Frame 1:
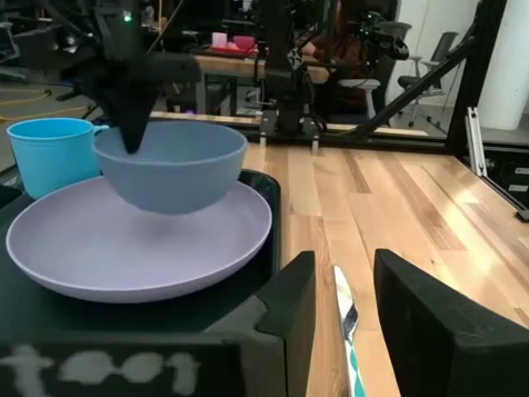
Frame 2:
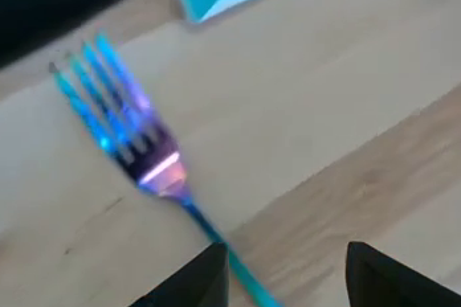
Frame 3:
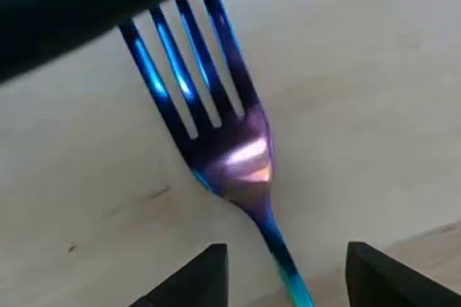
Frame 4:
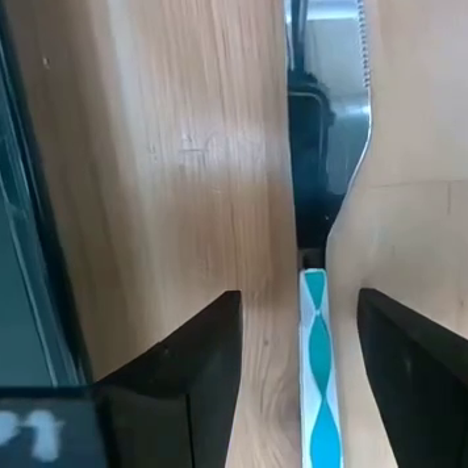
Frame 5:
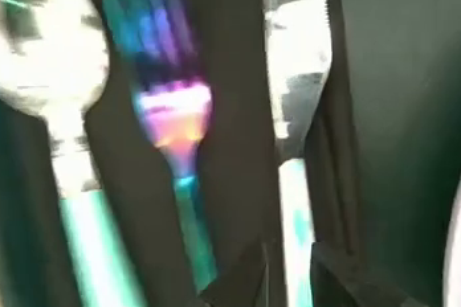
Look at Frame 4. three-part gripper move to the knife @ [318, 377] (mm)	5 to the right, then 25 down, then 5 forward
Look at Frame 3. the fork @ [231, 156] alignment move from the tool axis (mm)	16 to the left, then 24 up
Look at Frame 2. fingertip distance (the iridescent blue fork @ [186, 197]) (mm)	88
